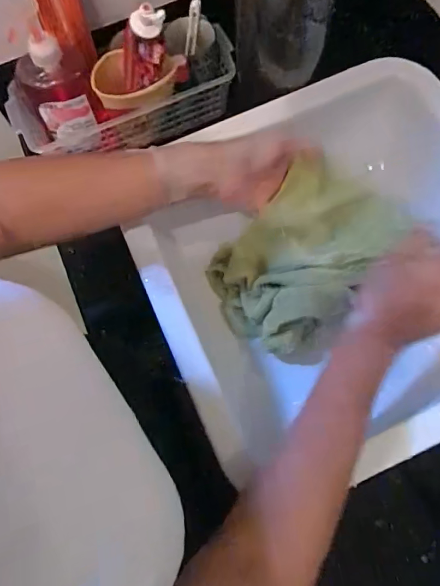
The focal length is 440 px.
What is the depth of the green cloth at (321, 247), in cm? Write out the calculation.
Opposite edges: (353, 179), (243, 338)
Real span ≈ 21.8 cm
Span in pixels = √((353 − 243)² + (338 − 179)²) = 193 px
Distance from the camera = focal length × real span / span in pixels = 440 × 21.8 / 193 = 49.7 cm
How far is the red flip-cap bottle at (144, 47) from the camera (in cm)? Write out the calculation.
Opposite edges: (144, 2), (144, 88)
Real span ≈ 10.0 cm
Span in pixels = 88 − 2 = 86 px
Distance from the camera = focal length × real span / span in pixels = 440 × 10.0 / 86 = 51.2 cm
